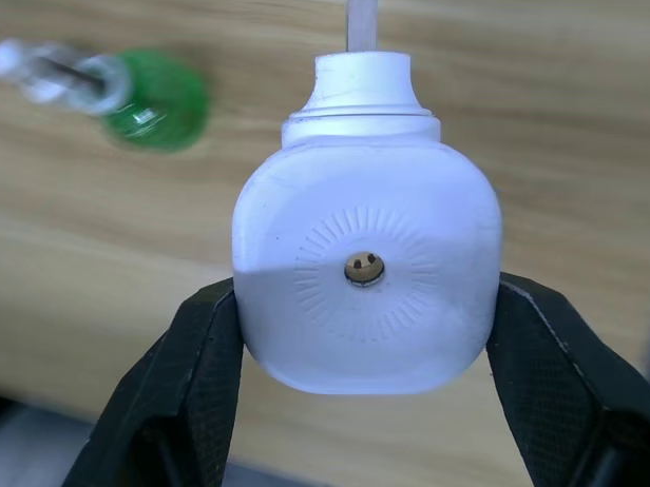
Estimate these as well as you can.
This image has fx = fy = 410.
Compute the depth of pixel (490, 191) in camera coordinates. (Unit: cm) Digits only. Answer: 8.4
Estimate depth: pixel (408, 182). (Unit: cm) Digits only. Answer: 8.0
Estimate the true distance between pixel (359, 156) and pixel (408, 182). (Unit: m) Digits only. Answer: 0.011
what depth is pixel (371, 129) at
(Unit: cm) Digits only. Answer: 8.1
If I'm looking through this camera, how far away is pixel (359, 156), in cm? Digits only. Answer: 7.9
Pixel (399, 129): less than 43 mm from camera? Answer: Nope
